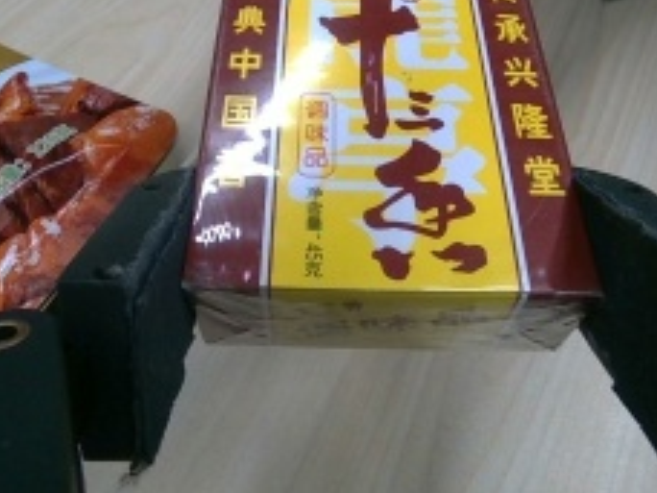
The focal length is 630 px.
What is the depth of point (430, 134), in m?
0.084
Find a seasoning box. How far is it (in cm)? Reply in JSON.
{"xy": [390, 234], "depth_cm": 7.6}
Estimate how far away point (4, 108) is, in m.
0.219
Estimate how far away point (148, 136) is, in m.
0.210
